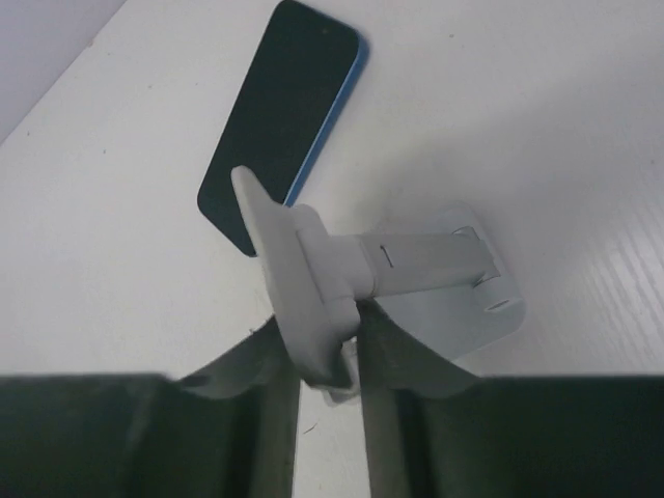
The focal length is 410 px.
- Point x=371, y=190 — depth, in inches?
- Approx. 8.7 inches.
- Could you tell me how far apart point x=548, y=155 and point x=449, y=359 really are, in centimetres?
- Approx. 10.5 centimetres.
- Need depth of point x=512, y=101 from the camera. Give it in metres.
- Approx. 0.184 metres.
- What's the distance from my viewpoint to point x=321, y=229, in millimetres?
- Approx. 122 millimetres.
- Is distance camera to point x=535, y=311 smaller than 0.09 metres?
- No.
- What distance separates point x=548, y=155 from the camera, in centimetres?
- Approx. 17.7 centimetres.
